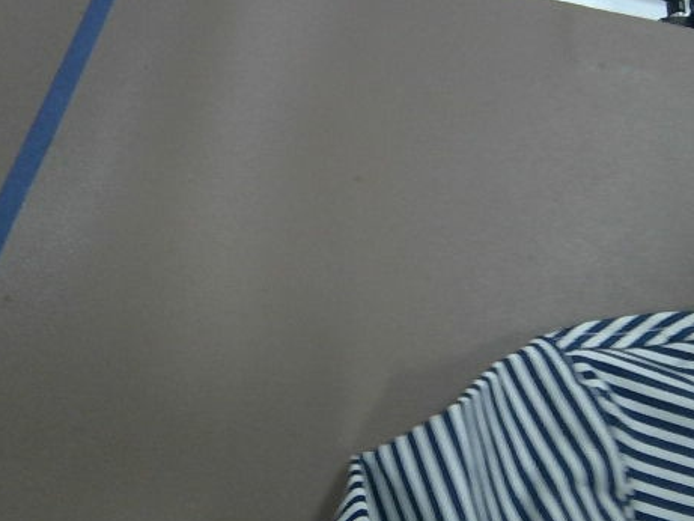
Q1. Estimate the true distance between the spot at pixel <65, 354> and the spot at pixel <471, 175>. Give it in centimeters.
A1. About 16.2 cm.

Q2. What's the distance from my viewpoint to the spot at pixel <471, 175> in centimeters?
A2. About 27.5 cm.

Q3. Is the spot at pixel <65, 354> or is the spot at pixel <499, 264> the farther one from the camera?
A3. The spot at pixel <499, 264>.

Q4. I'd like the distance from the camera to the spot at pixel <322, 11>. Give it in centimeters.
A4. About 30.3 cm.

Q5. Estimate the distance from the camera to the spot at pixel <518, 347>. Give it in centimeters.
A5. About 24.6 cm.

